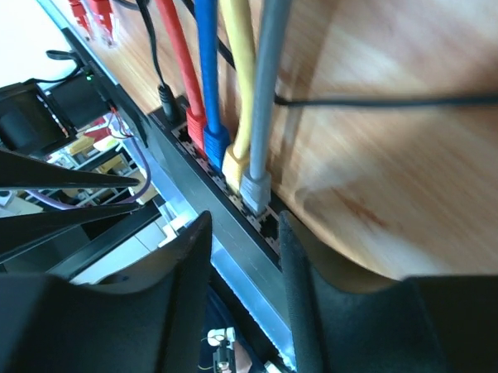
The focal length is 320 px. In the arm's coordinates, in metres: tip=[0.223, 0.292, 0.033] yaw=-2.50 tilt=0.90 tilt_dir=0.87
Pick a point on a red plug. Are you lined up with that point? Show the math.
Red plug: pixel (79, 11)
Going straight down, the gripper lands at: (259, 207)
Gap right in the picture ≈ -0.242 m
Gap up in the picture ≈ -0.021 m, after correcting for the viewing angle (in raw pixels, the point is above the landing spot)
Picture right, in the arm's axes = (cos(yaw), sin(yaw)) = (cos(-2.50), sin(-2.50)) = (-0.801, -0.598)
Picture up, in the arm's axes = (-sin(yaw), cos(yaw)) = (0.598, -0.801)
Move = gap right × picture right + gap up × picture up = -0.242 × (-0.801, -0.598) + (-0.021) × (0.598, -0.801) = (0.181, 0.162) m
Goal = tip + move = (0.223, 0.292) + (0.181, 0.162) = (0.404, 0.454) m
Distance to move = √(0.181² + 0.162²) = 0.243 m
Lined up (within 0.02 m)? 0.243 ≥ 0.02, so no
